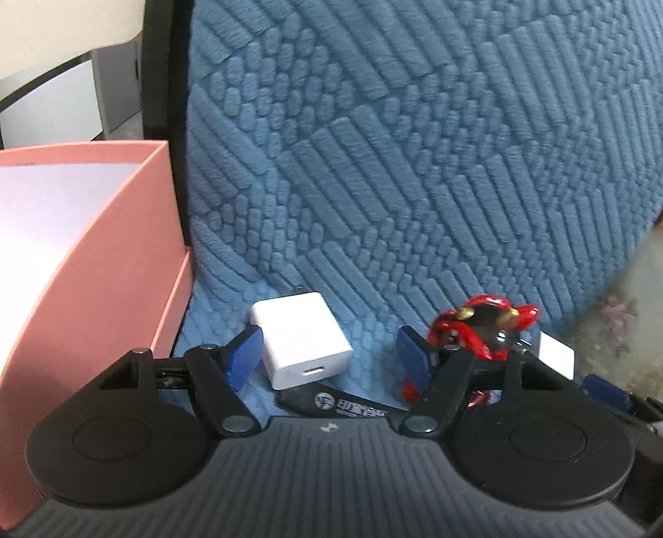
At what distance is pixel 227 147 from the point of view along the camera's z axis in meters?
0.150

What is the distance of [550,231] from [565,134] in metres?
0.071

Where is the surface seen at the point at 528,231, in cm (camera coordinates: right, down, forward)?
(13.4, -2.0, 17.6)

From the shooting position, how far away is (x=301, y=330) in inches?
7.13

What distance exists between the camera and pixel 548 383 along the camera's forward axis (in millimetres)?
69

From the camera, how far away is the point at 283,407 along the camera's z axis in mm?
174

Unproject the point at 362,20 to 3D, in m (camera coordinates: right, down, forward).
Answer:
(0.016, -0.111, 0.110)

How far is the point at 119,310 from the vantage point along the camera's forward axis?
0.121 m

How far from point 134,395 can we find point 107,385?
0.015 meters

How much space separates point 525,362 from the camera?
81mm

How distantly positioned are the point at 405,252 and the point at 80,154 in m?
0.225

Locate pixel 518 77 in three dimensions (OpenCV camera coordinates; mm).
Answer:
(99, -95, 117)

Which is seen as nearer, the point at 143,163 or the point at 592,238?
the point at 143,163

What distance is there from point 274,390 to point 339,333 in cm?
5.5

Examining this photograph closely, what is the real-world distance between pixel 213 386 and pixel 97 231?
0.081m

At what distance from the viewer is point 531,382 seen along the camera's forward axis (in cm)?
7.6

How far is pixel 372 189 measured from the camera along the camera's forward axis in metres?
0.168

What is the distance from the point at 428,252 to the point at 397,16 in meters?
0.141

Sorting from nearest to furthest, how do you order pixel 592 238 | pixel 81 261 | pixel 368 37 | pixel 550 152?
pixel 81 261 < pixel 368 37 < pixel 550 152 < pixel 592 238

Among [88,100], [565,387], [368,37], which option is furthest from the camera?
[88,100]

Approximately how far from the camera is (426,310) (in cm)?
21.9

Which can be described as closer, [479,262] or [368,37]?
[368,37]

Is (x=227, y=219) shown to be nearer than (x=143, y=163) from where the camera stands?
No
